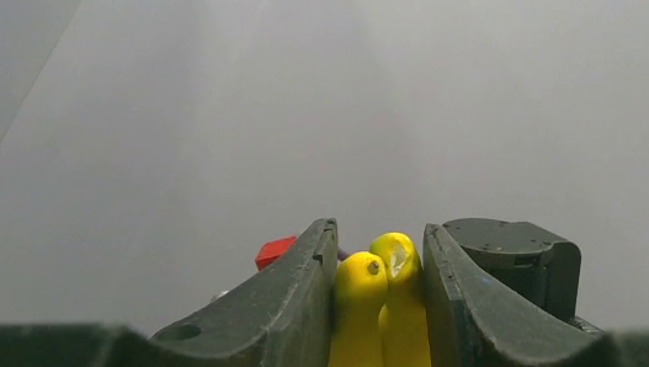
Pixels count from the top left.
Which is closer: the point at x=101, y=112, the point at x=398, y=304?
The point at x=398, y=304.
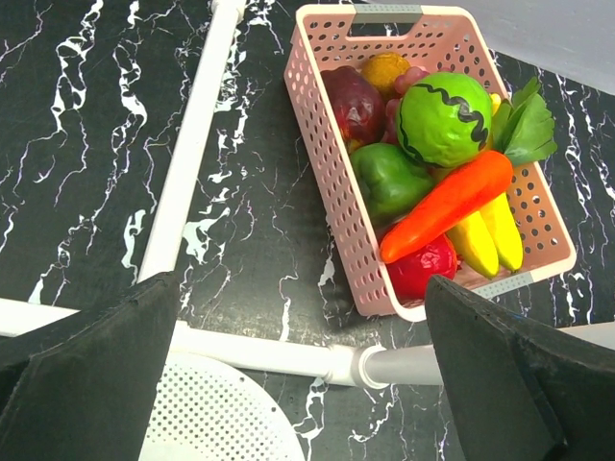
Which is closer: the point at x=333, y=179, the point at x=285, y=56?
The point at x=333, y=179.
